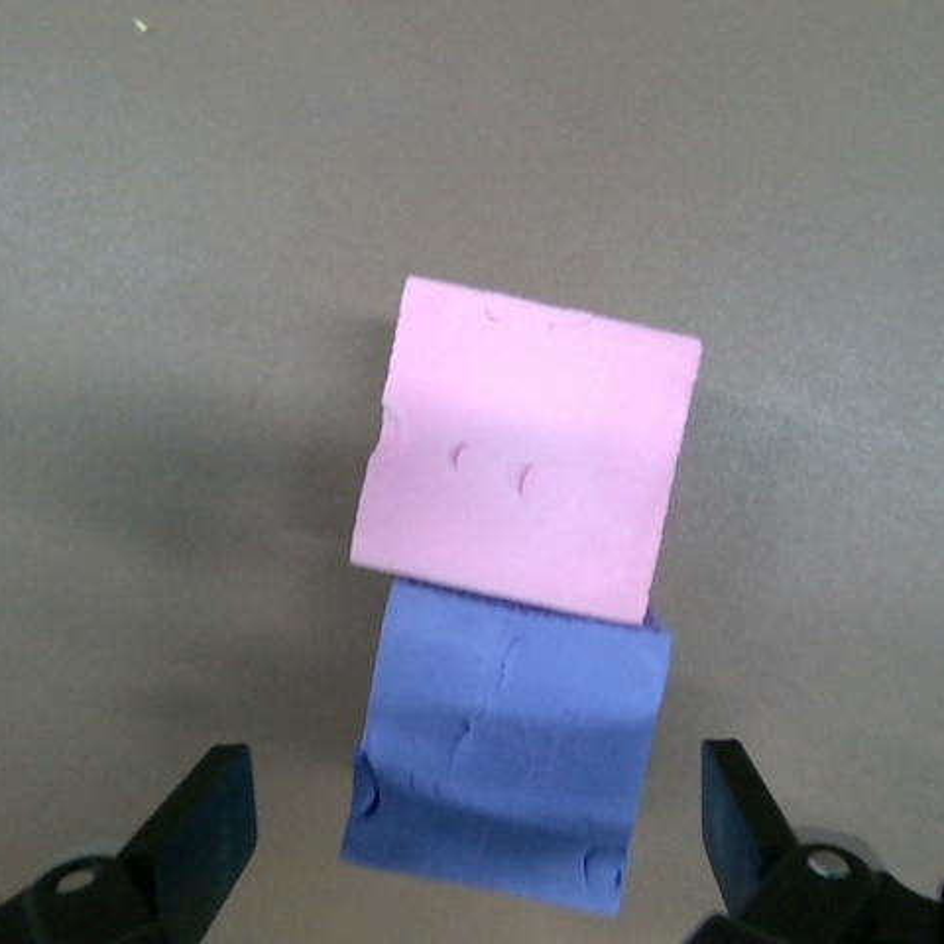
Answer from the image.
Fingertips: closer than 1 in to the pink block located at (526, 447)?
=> no
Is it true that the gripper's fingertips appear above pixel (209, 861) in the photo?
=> yes
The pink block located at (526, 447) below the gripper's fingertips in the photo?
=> no
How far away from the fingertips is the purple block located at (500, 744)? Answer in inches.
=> ~0.3 in
